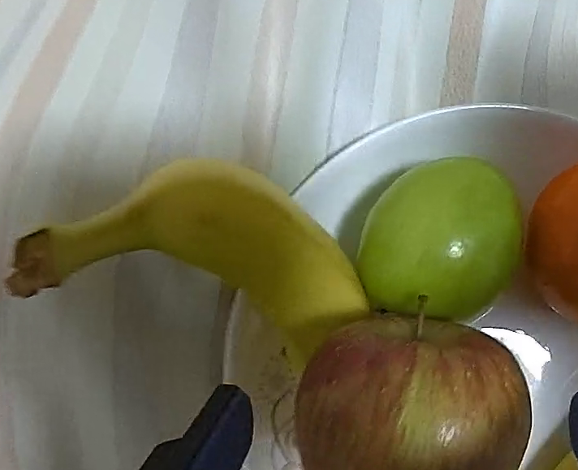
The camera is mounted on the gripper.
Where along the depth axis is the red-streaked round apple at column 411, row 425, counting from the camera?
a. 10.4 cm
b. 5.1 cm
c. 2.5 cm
a. 10.4 cm
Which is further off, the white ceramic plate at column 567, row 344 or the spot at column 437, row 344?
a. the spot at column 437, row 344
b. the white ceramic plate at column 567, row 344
b. the white ceramic plate at column 567, row 344
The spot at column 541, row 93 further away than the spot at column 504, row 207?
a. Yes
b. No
a. Yes
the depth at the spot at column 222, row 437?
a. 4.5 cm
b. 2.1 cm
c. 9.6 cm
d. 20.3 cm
c. 9.6 cm
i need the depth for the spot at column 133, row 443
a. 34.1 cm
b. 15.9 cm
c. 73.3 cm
b. 15.9 cm
